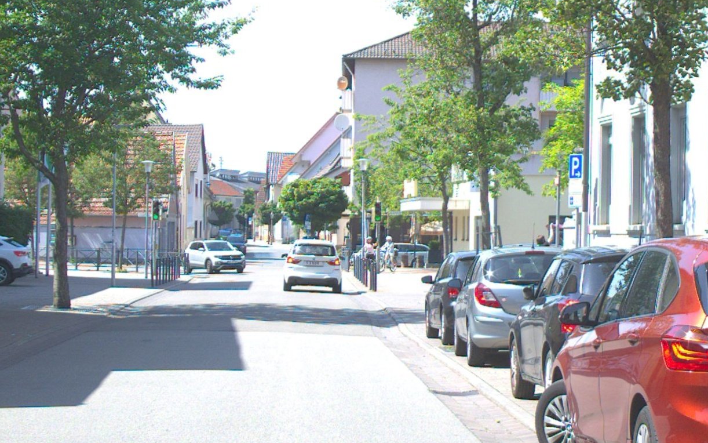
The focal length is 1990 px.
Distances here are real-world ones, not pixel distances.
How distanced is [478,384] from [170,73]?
2256 cm

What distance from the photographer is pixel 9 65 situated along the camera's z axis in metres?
44.4

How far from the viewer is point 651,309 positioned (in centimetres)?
1114

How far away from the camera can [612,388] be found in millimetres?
11917

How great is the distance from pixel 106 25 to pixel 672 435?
31.4 meters

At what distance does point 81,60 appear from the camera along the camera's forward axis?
40478 millimetres

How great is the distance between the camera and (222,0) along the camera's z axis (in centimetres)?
4663

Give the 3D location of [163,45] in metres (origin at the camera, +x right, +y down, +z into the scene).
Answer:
(-4.34, -3.97, 45.14)

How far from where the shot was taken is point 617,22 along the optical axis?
15.3 m

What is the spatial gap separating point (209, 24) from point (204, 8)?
3.04 metres

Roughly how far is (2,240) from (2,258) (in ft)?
25.2

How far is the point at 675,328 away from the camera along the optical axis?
10128 mm

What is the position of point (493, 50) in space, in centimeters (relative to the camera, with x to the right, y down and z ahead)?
(205, -251, 2931)

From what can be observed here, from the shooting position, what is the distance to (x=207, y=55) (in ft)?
143

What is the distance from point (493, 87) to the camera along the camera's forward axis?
2905cm

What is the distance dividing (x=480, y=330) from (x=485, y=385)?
416 centimetres

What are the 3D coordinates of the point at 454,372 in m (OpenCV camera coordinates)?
(1.19, 1.78, 23.54)

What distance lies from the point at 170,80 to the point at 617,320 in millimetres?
33037
